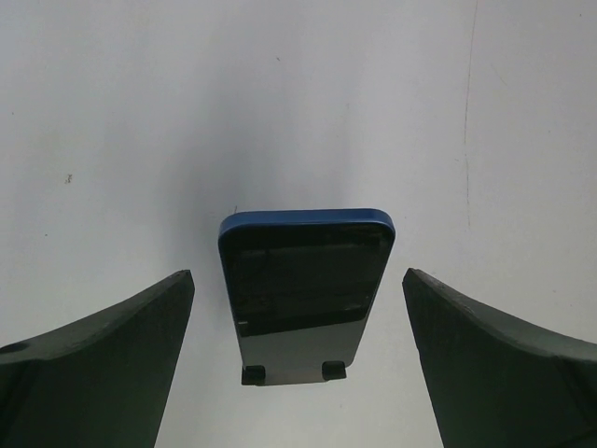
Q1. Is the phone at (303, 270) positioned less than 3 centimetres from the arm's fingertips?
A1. yes

